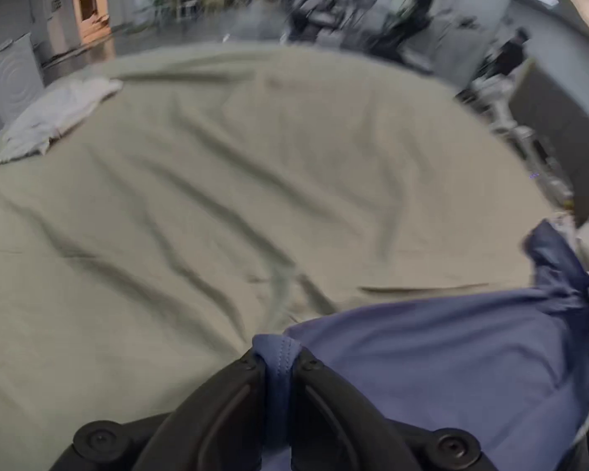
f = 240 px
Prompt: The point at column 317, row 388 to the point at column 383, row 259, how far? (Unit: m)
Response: 0.155 m.

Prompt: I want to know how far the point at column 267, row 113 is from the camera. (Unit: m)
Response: 0.303 m.

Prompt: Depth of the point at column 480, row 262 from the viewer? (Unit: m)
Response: 0.236 m.

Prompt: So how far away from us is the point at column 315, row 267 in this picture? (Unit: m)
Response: 0.190 m.

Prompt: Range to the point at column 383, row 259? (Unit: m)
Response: 0.207 m.

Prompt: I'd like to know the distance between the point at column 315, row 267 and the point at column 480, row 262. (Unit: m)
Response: 0.221 m.

